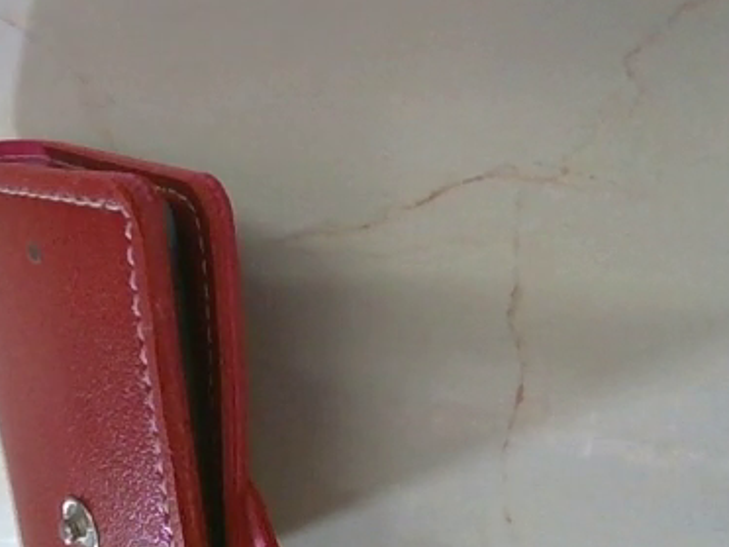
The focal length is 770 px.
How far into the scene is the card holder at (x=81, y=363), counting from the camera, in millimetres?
About 94 millimetres.
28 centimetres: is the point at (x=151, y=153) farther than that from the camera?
Nope.
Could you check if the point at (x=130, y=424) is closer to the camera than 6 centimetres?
Nope.
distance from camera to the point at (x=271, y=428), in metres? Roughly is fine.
About 0.14 metres.
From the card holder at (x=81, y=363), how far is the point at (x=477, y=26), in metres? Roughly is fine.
About 0.07 metres.
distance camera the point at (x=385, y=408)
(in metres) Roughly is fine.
About 0.13 metres.
